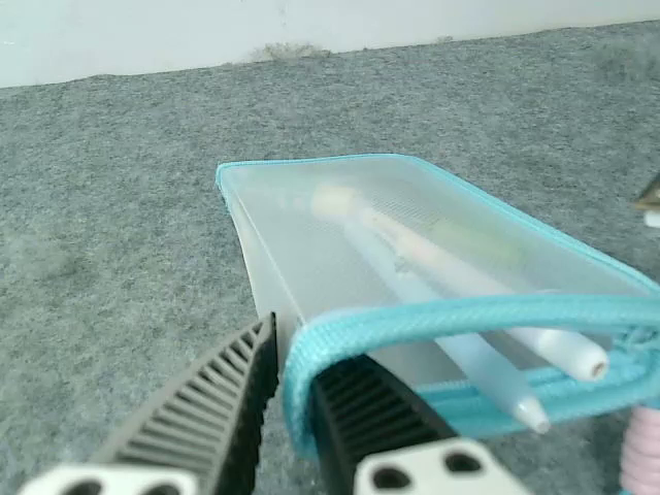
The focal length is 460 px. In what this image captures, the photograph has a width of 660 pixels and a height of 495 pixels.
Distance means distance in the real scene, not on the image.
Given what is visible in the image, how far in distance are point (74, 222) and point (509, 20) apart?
1.297 feet

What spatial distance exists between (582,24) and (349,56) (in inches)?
8.83

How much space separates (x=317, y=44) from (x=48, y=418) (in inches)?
13.54

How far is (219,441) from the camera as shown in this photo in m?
0.084

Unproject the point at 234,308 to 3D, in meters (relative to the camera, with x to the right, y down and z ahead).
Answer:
(-0.047, 0.031, 0.233)

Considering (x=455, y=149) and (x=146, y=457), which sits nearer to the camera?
(x=146, y=457)

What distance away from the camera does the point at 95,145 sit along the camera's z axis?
33.1 centimetres

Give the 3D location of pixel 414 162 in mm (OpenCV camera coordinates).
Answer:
(55, -55, 298)

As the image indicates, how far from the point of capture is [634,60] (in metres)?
0.395

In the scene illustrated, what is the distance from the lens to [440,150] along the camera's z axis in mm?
321

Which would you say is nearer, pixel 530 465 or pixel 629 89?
pixel 530 465

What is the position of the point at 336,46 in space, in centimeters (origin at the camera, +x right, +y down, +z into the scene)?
(0.7, -17.7, 41.2)

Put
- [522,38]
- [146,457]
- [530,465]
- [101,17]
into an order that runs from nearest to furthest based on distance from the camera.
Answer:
[146,457], [530,465], [101,17], [522,38]

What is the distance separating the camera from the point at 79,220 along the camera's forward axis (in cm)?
28.0

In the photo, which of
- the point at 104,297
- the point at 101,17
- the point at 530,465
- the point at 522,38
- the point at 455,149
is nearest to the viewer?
the point at 530,465

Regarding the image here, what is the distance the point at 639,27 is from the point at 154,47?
44.2 cm

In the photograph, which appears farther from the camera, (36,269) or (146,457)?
(36,269)

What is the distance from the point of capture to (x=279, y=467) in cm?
18.3

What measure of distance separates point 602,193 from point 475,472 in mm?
265

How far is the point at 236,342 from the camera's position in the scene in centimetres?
11.8

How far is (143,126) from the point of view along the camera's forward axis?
34.6cm

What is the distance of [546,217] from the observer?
0.901 feet

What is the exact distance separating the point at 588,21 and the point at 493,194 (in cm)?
27.1
